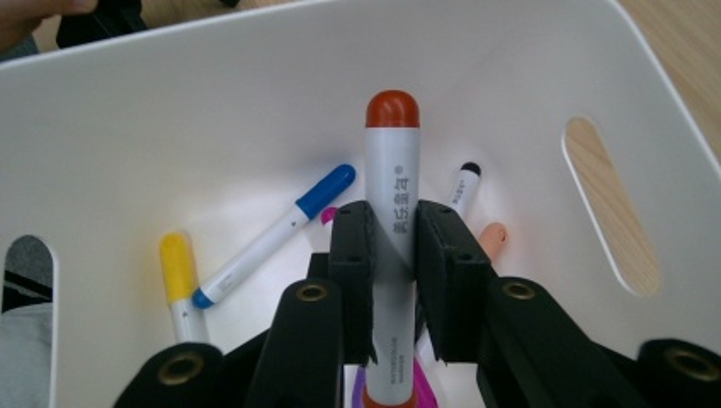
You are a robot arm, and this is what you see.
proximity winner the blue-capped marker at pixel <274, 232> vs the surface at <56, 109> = the surface at <56, 109>
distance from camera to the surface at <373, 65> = 7 inches
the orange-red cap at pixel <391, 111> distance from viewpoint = 4 inches
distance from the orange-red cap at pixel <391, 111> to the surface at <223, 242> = 8 inches
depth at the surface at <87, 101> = 6 inches
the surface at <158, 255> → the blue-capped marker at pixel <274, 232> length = 3 inches
